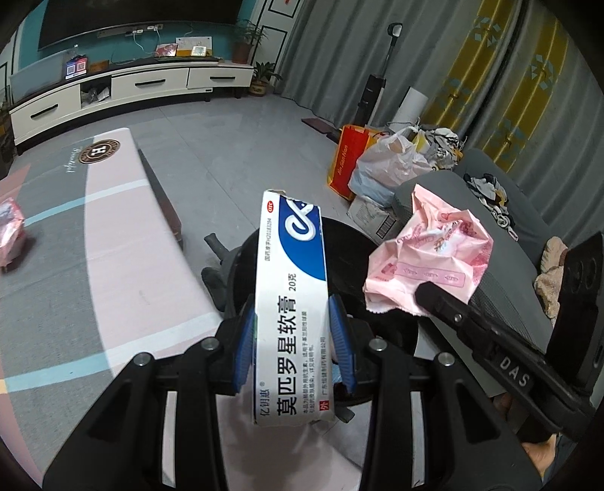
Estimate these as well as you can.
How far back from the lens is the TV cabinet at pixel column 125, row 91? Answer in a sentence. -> It's roughly 101.8 centimetres from the lens.
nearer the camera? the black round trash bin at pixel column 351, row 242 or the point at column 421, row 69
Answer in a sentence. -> That's the black round trash bin at pixel column 351, row 242.
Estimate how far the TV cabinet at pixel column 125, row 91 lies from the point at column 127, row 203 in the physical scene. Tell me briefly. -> Roughly 159.7 centimetres.
